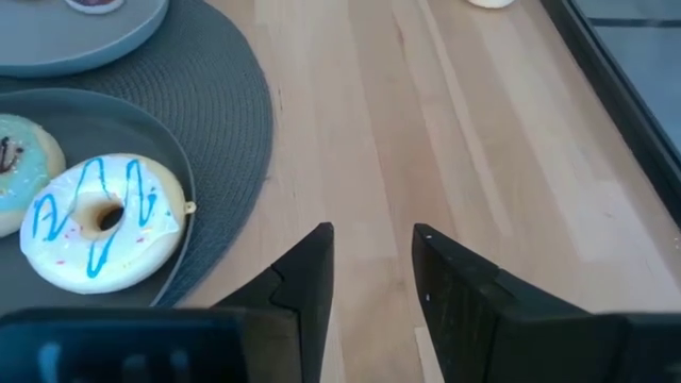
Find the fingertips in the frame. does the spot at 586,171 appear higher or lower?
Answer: higher
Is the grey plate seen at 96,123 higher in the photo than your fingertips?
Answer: yes
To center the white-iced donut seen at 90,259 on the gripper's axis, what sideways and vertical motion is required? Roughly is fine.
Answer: left by 14 centimetres / down by 4 centimetres
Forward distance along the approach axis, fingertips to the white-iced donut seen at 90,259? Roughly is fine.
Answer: around 6 centimetres
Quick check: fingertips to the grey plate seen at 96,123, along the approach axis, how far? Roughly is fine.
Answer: around 15 centimetres
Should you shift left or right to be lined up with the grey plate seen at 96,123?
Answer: left
